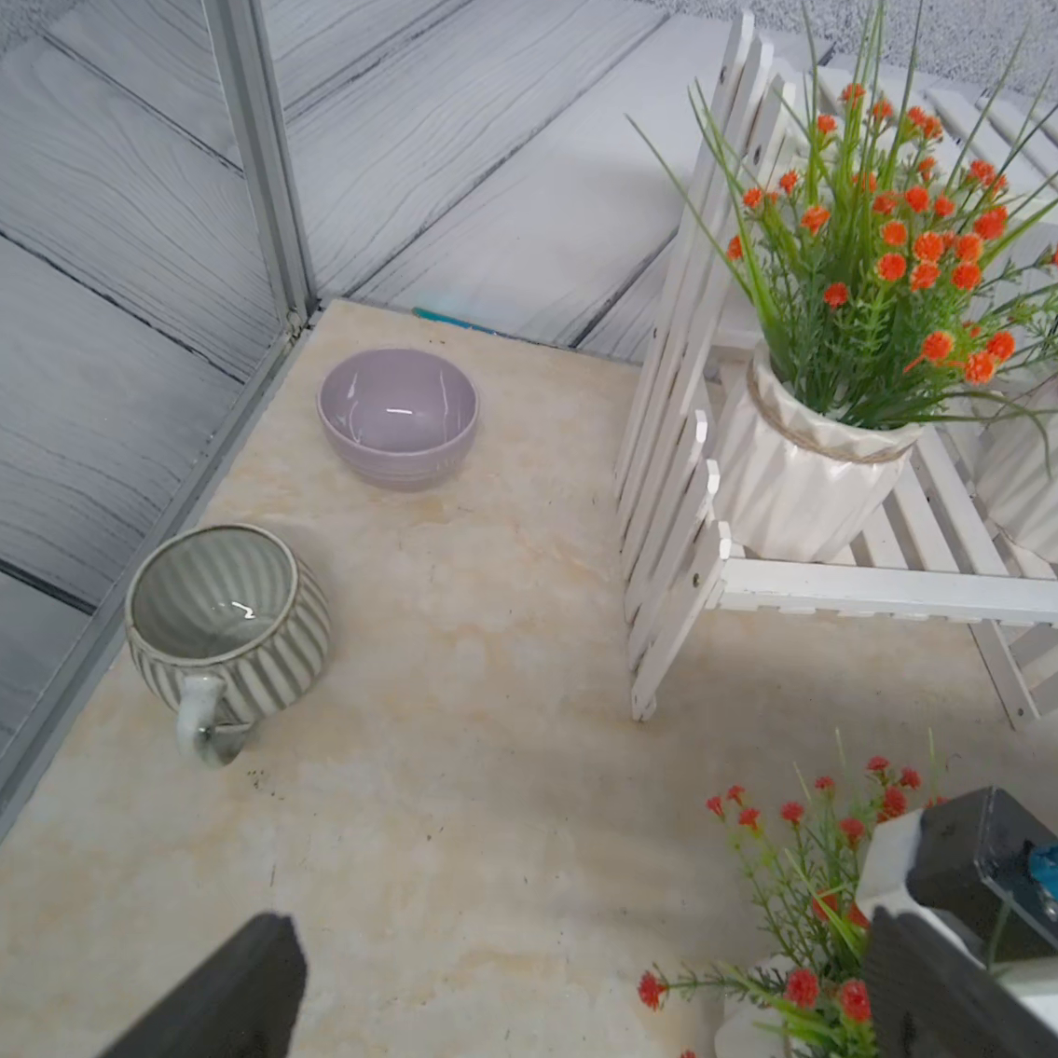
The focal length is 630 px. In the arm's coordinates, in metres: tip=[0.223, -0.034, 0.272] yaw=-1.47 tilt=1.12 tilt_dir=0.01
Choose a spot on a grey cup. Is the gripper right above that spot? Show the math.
Grey cup: at (226, 607)
Going straight down, the gripper lands at: (476, 1028)
Error right in the picture ≈ -0.170 m
Error up in the picture ≈ 0.201 m
Picture right, in the arm's axes = (cos(yaw), sin(yaw)) = (cos(-1.47), sin(-1.47)) = (0.101, -0.995)
Picture up, in the arm's axes = (-sin(yaw), cos(yaw)) = (0.995, 0.101)
Move = error right · picture right + error up · picture up = -0.170 · (0.101, -0.995) + 0.201 · (0.995, 0.101) = (0.183, 0.189) m
Target = tip + move = (0.223, -0.034) + (0.183, 0.189) = (0.406, 0.155) m
Length of the move = √(0.183² + 0.189²) = 0.263 m
Lined up (within 0.02 m)? 0.263 ≥ 0.02, so no
